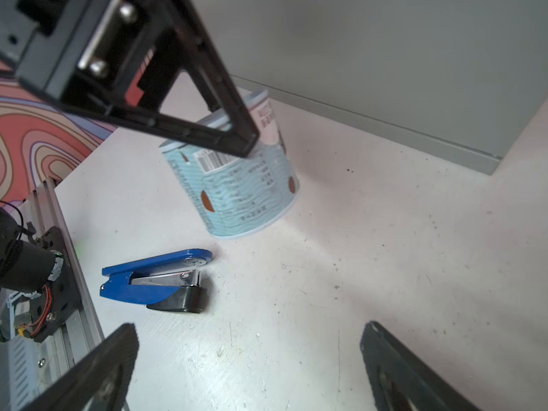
| fingertips to the plain-lidded can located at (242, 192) | 6.5 centimeters |
| the blue stapler offset from gripper (L/R) | left: 10.0 centimeters |
| axial distance tip to the blue stapler | 14.2 centimeters |
